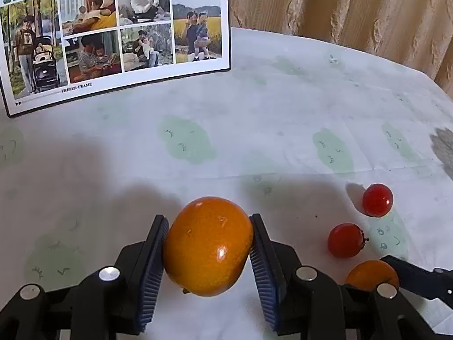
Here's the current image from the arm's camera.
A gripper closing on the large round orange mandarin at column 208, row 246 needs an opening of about 32 mm.
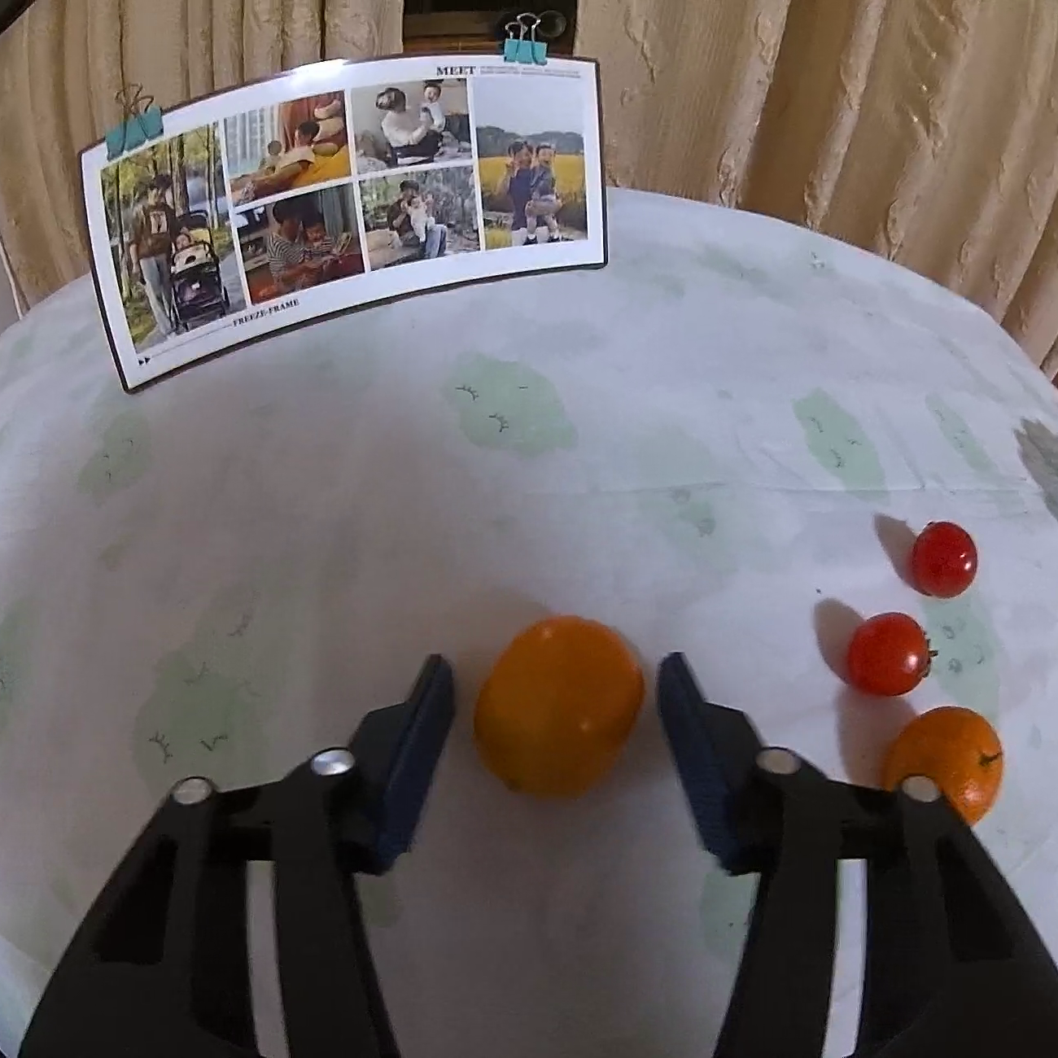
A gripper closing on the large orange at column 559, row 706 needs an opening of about 35 mm.
